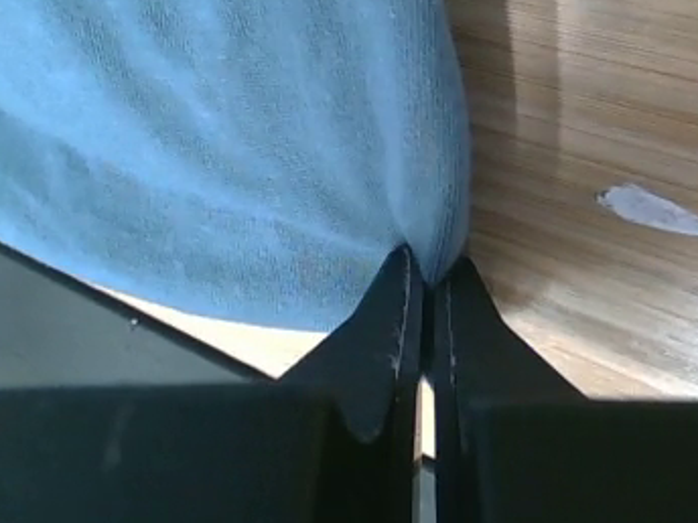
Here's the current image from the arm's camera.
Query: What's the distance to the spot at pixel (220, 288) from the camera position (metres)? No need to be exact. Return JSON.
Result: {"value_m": 0.18}
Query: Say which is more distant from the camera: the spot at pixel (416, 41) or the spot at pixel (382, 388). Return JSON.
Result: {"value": "spot at pixel (416, 41)"}
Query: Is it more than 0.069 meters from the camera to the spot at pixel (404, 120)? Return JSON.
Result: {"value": true}
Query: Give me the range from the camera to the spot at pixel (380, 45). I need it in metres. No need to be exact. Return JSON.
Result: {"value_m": 0.12}
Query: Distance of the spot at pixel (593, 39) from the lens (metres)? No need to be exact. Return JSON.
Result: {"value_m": 0.10}
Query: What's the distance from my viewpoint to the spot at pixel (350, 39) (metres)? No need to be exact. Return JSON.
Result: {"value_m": 0.12}
